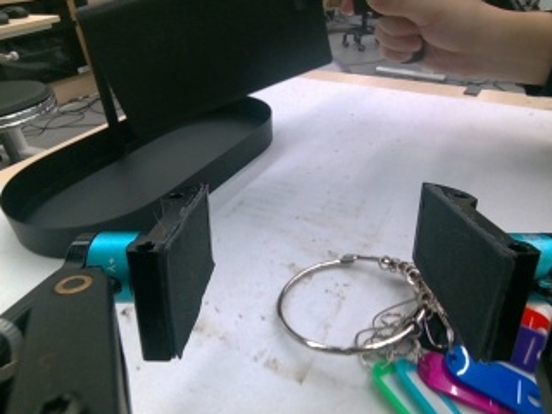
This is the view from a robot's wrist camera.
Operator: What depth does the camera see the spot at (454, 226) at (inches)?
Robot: 3.6
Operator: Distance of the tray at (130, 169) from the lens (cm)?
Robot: 39.4
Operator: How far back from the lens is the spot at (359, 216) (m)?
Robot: 0.308
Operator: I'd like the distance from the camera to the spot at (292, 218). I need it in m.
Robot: 0.311
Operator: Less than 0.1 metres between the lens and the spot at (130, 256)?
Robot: Yes
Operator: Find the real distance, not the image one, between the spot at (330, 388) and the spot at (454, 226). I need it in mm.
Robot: 133
